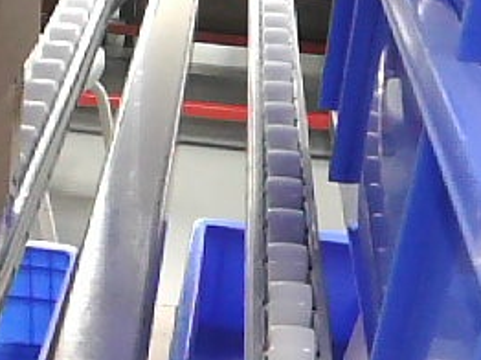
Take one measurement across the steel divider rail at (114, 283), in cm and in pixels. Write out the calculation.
True span ≈ 4.1 cm
Opposite edges: (74, 272), (155, 295)
Span in the image = √((155 − 74)² + (295 − 272)²) = 84 px
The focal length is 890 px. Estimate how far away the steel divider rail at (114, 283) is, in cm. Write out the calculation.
Depth = focal length × true span ÷ span in the image = 890 × 4.1 ÷ 84 = 43.4 cm
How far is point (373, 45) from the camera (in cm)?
49.1
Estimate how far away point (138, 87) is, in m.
0.606
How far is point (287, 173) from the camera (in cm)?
57.6
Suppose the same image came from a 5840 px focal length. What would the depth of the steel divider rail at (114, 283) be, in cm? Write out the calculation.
Depth = focal length × true span ÷ span in the image = 5840 × 4.1 ÷ 84 = 285.0 cm
